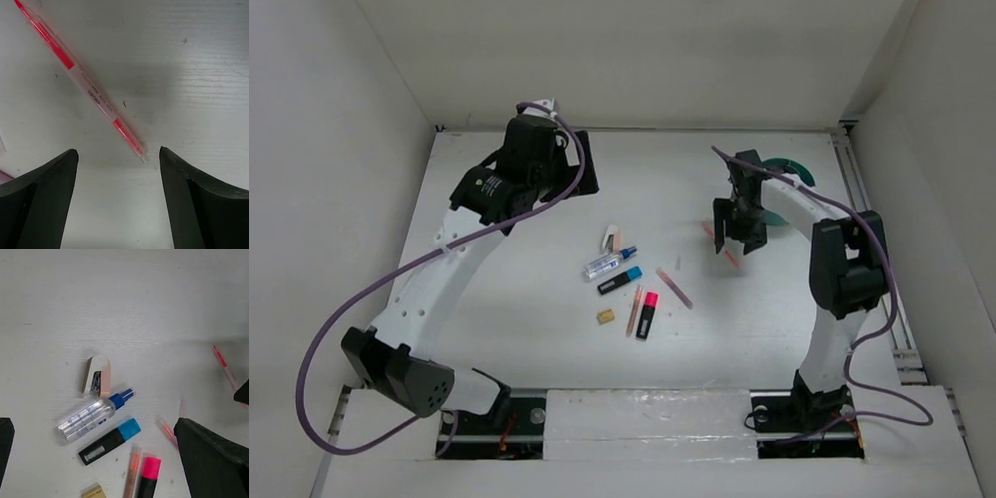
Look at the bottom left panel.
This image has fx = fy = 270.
Query: If the end effector travels 100 millimetres straight along where it's pointed, does it stop short of the tan block near [94, 496]? (Y/N)
Result: N
Query: The tan block near [94, 496], relative to the gripper: left side or right side? Use a full sentence.
Result: Relative to the gripper, the tan block near [94, 496] is on the left.
